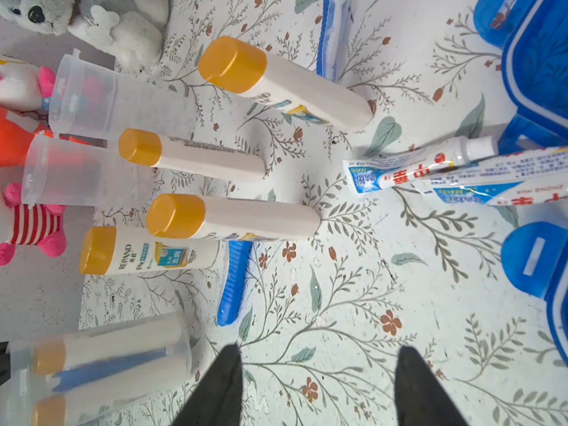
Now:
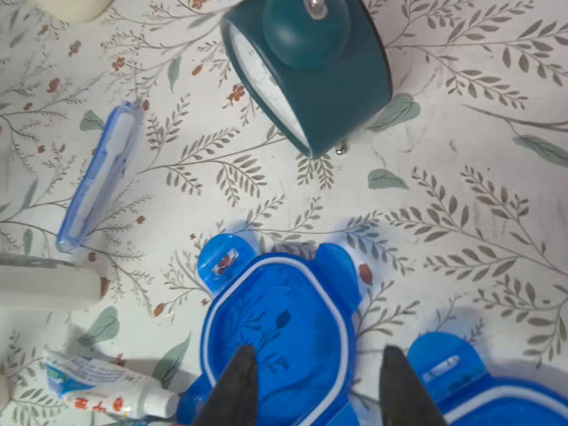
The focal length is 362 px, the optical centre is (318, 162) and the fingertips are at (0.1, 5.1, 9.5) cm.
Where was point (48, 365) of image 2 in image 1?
[354, 168]
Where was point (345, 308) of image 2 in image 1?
out of view
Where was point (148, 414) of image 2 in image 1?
[473, 159]
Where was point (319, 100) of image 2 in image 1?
out of view
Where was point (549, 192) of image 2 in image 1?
out of view
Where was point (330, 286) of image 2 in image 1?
out of view
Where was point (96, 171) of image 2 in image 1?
[331, 21]
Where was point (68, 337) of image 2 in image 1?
[355, 156]
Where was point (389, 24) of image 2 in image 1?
out of view
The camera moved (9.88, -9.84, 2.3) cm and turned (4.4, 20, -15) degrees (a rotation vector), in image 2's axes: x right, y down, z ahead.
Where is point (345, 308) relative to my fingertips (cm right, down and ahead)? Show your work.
Match in image 1: out of view, so can't triangulate
Depth by eye ≈ 18.3 cm
Right of the camera ≈ 1.4 cm
Down from the camera ≈ 6.9 cm
Offset = (right, down, depth) − fingertips = (1.4, 6.9, 18.3) − (0.1, 5.1, 9.5) = (1.3, 1.8, 8.8) cm
Between the fingers? no
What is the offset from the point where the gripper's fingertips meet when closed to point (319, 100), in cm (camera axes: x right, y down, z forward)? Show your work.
Match in image 1: out of view, so can't triangulate
Depth by eye ≈ 16.9 cm
Right of the camera ≈ 0.1 cm
Down from the camera ≈ -2.7 cm
Offset = (right, down, depth) − fingertips = (0.1, -2.7, 16.9) − (0.1, 5.1, 9.5) = (0.0, -7.8, 7.4) cm
Between the fingers? no
